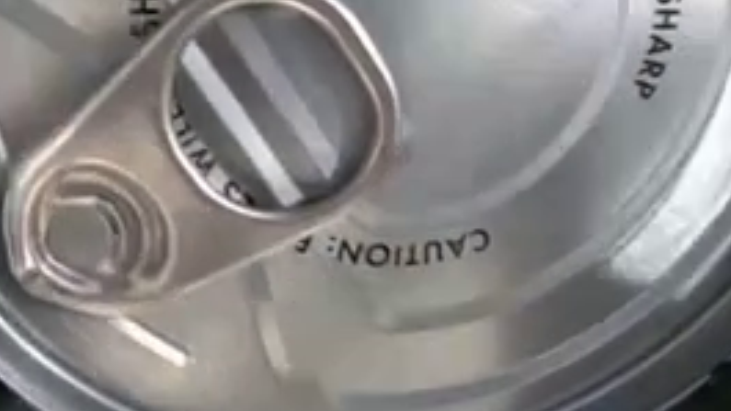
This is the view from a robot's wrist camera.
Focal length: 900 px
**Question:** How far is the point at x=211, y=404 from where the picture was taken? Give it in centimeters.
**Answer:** 7.4 centimeters

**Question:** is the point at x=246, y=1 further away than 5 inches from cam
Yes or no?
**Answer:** No

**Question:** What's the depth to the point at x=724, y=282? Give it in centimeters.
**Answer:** 7.8 centimeters

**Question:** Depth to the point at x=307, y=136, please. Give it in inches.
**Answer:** 2.7 inches

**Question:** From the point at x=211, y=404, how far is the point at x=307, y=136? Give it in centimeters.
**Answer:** 2.4 centimeters

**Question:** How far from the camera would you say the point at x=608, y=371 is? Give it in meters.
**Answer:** 0.079 meters

